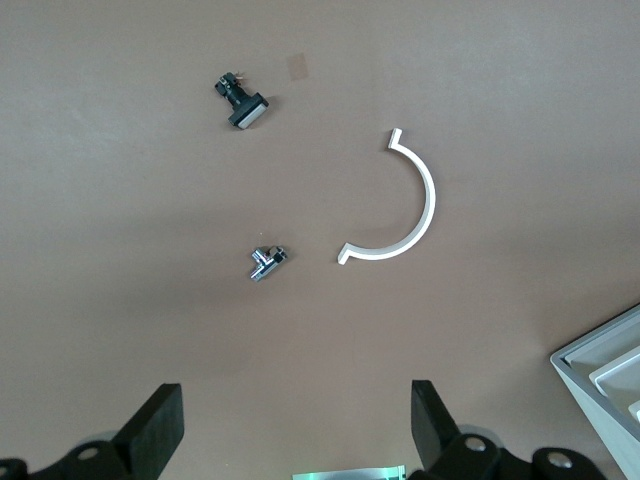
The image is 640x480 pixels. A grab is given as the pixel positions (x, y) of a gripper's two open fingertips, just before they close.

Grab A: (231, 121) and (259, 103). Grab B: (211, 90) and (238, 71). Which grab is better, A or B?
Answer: B

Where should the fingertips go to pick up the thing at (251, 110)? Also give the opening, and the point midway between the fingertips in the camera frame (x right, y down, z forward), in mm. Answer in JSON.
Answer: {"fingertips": [[224, 118], [264, 90]], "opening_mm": 63, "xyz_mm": [-101, -180, 496]}

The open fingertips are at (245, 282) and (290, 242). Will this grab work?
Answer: Yes

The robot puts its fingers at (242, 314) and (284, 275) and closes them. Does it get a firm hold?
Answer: No

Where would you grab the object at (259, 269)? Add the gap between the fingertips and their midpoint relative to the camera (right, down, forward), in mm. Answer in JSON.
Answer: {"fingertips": [[250, 244], [277, 272]], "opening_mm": 56, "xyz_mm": [-84, 21, 552]}

